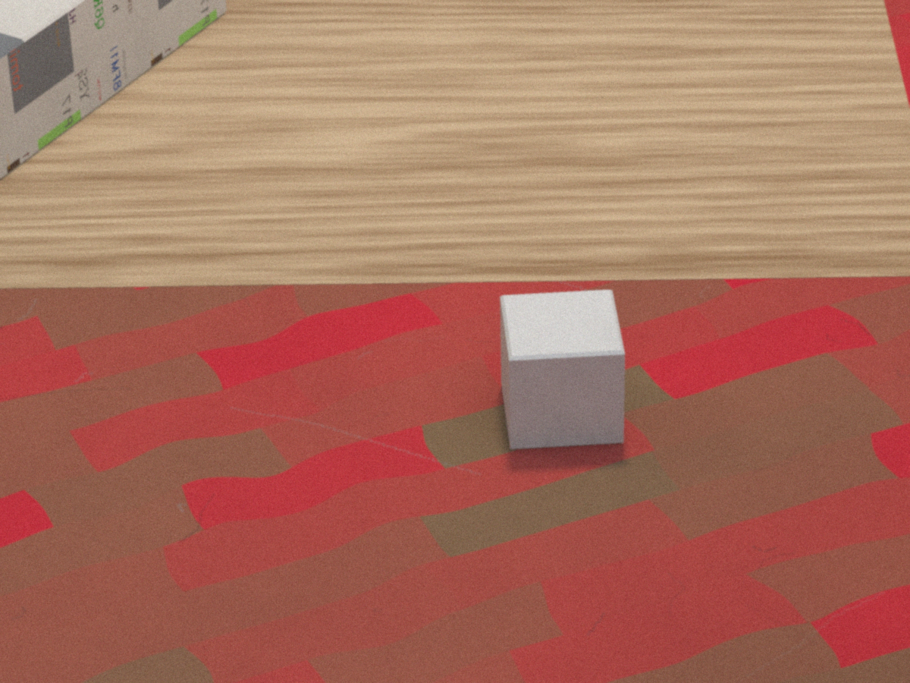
[INFO] depth at the cube at x=562, y=369: 711 mm.
[INFO] depth to the point at x=497, y=250: 799 mm.
[INFO] the point at x=845, y=4 distance from lens: 911 mm.
[INFO] viewer distance to the point at x=469, y=520: 701 mm.
[INFO] distance from camera to the point at x=872, y=502: 704 mm.
